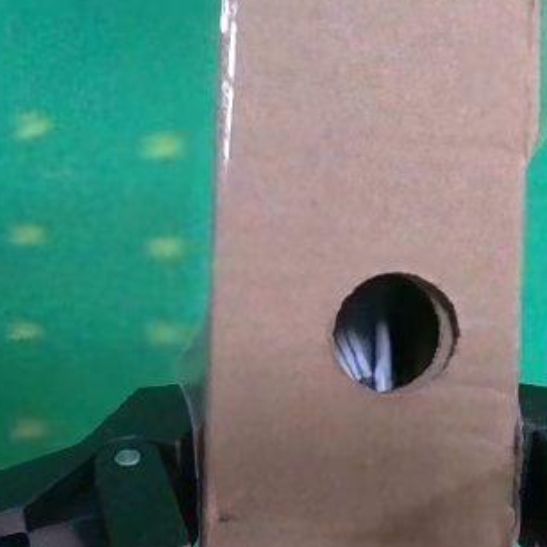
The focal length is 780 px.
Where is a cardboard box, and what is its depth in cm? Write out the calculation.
Position in the image: (379, 52)
Endpoints: (213, 294), (518, 309)
Size in pixels = √((518 - 213)² + (309 - 294)²) = 305 px
Physical size ≈ 4.9 cm
Distance = focal length × physical size / size in pixels = 780 × 4.9 / 305 = 12.5 cm
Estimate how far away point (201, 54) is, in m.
0.44
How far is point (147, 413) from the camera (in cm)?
13.3
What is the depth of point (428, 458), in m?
0.12
